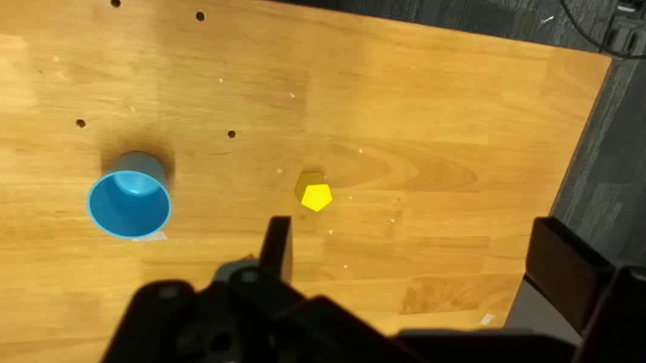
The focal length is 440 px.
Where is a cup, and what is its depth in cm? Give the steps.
Pixel: (129, 198)
Opposite edges: (105, 231), (163, 166)
Size in pixels = sqrt((163 - 105)^2 + (231 - 166)^2) = 87 px
Actual size ≈ 9.5 cm
Distance = focal length * actual size / size in pixels = 440 * 9.5 / 87 = 48.0 cm
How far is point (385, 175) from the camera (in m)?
0.621
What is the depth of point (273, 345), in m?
0.103
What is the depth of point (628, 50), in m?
1.664
